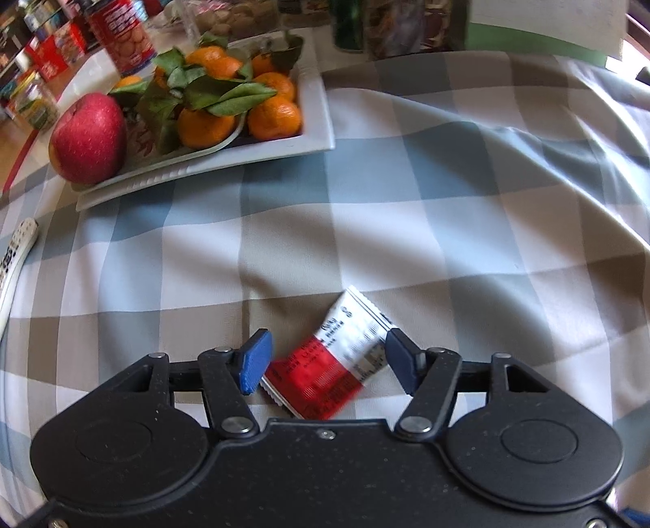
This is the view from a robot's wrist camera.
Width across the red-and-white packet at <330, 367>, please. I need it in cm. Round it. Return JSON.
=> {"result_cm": 4}
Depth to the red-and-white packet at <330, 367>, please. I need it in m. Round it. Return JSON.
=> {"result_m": 0.15}
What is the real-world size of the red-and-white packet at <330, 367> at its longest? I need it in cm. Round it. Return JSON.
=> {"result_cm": 7}
